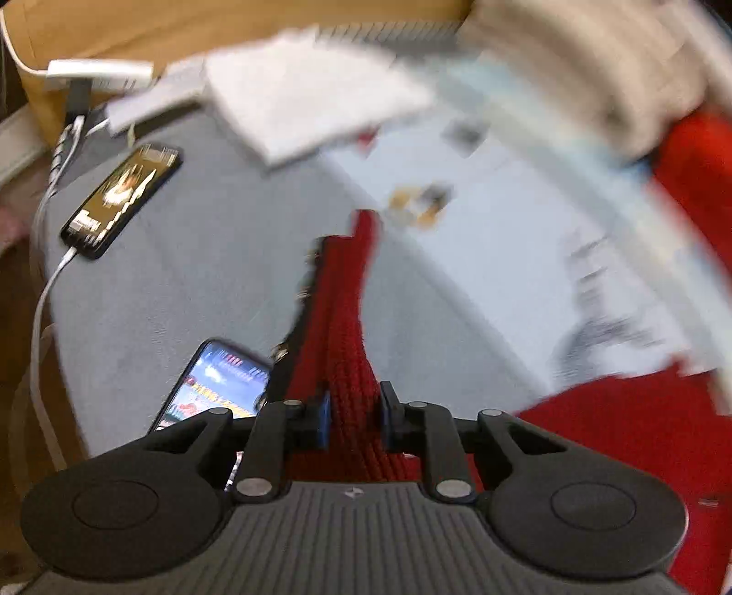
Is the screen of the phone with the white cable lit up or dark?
The screen of that phone is lit up.
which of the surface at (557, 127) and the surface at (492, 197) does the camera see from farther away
I'd go with the surface at (557, 127).
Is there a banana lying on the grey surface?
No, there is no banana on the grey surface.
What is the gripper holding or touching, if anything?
The gripper has a piece of red fabric between its black fingers.
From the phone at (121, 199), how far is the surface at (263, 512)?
Around 381 mm.
